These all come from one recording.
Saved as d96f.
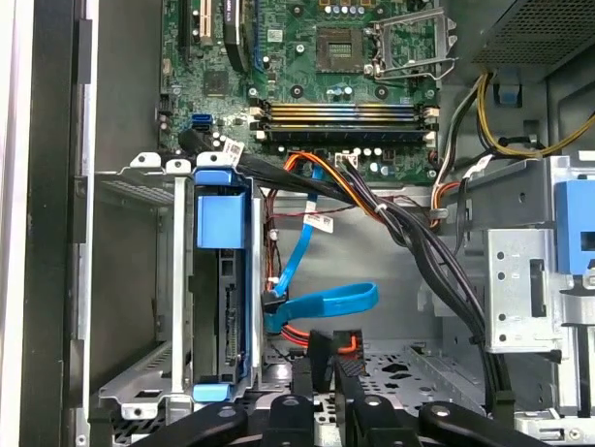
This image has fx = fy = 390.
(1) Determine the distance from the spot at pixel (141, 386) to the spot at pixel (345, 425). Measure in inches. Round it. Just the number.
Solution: 5
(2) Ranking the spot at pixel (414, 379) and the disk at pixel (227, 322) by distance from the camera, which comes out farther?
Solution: spot at pixel (414, 379)
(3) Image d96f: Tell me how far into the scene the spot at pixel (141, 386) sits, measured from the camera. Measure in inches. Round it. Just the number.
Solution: 8
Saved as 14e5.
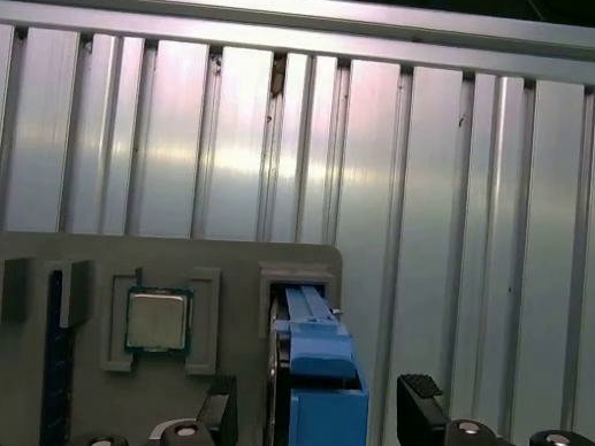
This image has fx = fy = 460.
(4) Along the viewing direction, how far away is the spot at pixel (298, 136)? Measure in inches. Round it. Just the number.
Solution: 11
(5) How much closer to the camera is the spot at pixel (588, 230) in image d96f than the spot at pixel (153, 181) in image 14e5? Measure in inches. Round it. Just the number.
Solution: 4
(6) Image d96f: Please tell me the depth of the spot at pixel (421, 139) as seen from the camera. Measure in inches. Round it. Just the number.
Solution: 13
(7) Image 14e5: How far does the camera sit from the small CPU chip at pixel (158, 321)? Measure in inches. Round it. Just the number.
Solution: 10
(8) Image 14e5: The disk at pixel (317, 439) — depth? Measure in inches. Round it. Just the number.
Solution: 5
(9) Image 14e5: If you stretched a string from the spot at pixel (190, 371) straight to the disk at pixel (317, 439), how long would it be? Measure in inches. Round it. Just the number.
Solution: 6
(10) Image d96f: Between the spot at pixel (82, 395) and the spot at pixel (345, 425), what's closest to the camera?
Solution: spot at pixel (345, 425)
